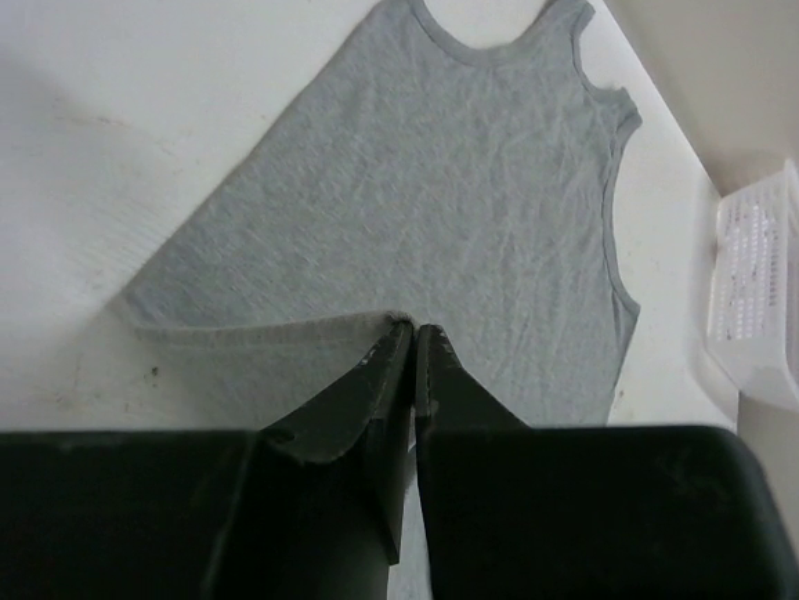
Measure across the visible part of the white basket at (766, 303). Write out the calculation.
Physical span ≈ 33.1 cm
Edges: (763, 180), (767, 401)
Span in pixels = √((767 − 763)² + (401 − 180)²) = 221 px
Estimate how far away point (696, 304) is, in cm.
75.1
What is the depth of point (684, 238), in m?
0.744
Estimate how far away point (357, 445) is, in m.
0.068
